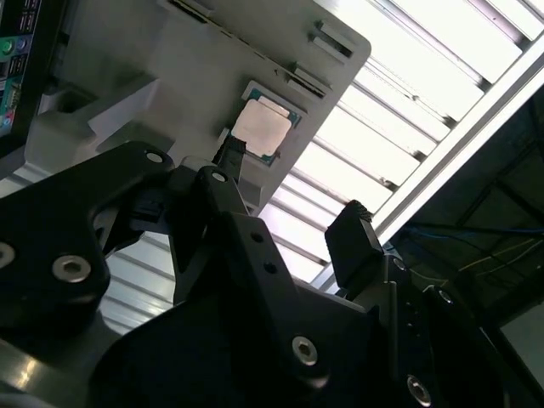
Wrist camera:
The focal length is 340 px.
Query: Distance of pixel (303, 121) from the lens? No need to be exact.
Result: 29 centimeters
Query: Distance of pixel (424, 18) from the lens? No need to be exact.
Result: 27 centimeters
Query: Distance of pixel (189, 61) from the lens? No need to be exact.
Result: 28 centimeters
Query: Distance of pixel (528, 330) from the lens? No need to be exact.
Result: 111 centimeters
